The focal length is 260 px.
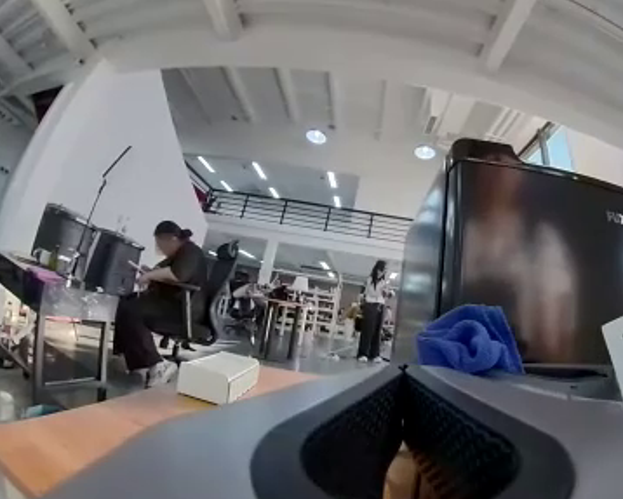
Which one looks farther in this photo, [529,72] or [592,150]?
[592,150]

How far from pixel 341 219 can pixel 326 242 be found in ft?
1.966

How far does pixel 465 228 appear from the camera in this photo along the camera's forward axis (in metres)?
0.208

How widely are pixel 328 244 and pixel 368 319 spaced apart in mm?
2442

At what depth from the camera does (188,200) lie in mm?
4888

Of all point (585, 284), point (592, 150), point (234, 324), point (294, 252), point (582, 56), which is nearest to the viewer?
point (585, 284)

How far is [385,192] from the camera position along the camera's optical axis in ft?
18.440

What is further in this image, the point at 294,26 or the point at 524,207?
the point at 294,26

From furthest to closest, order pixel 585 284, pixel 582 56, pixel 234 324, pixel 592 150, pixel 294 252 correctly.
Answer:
pixel 294 252 → pixel 234 324 → pixel 592 150 → pixel 582 56 → pixel 585 284

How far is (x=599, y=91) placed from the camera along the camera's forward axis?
3.430ft

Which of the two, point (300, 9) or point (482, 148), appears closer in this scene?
point (482, 148)

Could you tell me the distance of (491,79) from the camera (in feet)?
4.318

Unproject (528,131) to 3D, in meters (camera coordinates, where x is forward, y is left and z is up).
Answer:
(3.687, -4.100, 2.417)

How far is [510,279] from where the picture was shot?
185mm

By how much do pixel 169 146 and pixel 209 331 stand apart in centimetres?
323.5

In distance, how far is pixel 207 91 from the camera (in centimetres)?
532.7

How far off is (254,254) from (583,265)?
6370 mm

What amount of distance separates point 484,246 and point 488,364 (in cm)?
10.8

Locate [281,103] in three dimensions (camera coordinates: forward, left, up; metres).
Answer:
(5.274, 0.773, 3.027)

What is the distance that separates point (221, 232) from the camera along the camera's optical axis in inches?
250.04

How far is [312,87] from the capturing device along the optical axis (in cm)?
458.2

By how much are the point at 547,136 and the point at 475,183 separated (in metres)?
5.314

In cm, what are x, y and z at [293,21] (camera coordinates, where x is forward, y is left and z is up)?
(160.6, 24.9, 163.2)
